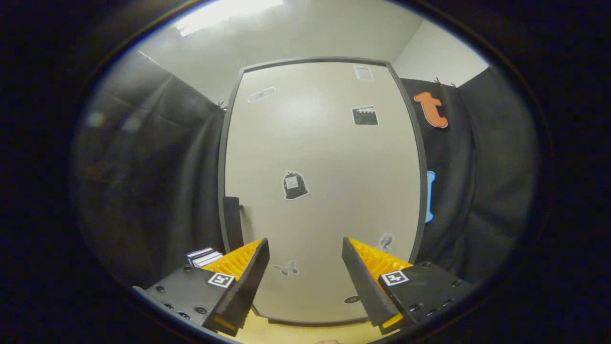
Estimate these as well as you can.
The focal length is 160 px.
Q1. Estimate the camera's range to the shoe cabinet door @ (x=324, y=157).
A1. Around 24.0 cm.

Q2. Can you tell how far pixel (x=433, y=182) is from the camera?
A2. Around 59.8 cm.

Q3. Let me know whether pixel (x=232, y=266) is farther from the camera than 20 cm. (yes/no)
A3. No.

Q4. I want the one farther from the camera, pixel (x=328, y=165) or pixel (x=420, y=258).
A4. Pixel (x=420, y=258).

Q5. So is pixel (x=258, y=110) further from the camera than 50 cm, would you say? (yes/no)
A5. No.

